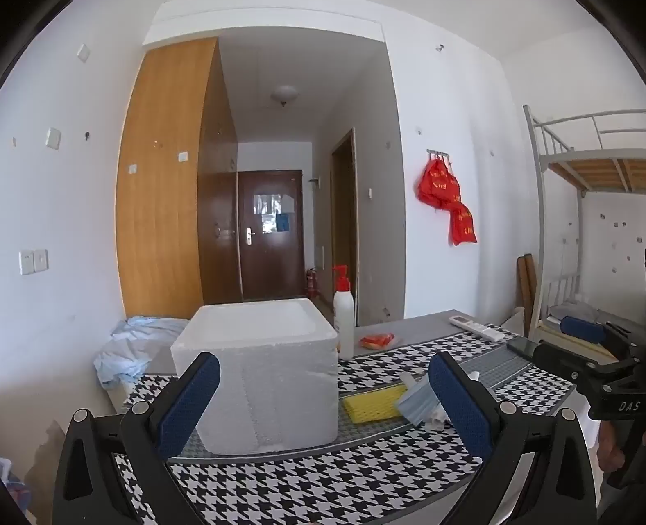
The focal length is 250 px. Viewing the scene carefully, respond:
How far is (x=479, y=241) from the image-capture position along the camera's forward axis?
1704 mm

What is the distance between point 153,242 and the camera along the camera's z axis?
4.133 ft

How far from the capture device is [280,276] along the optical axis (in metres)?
3.985

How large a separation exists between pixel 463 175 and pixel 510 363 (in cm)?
162.7

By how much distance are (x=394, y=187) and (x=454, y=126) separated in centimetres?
76.8

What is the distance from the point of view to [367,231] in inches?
82.43

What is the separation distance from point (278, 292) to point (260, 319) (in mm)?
3749

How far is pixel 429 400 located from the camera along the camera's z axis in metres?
0.278

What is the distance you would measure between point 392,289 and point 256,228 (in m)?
2.690

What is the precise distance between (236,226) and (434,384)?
12.219ft

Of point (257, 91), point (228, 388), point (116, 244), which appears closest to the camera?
point (228, 388)

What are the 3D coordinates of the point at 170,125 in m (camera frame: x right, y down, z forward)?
(-0.944, -0.877, 1.194)

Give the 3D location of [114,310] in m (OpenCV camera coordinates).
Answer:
(-1.254, 0.257, 1.107)

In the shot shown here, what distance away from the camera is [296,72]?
6.210 ft

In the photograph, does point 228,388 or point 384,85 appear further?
point 384,85

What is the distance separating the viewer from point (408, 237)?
153.7 centimetres

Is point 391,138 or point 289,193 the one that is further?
point 289,193

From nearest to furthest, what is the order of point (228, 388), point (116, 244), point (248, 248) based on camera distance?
point (228, 388)
point (116, 244)
point (248, 248)

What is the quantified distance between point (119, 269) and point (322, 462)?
1.622 metres

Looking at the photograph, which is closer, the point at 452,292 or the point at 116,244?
the point at 116,244

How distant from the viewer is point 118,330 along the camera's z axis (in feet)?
3.533

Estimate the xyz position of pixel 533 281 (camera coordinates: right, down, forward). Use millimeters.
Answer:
(2064, 140, 1831)

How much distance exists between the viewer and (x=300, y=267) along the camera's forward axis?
13.320 feet
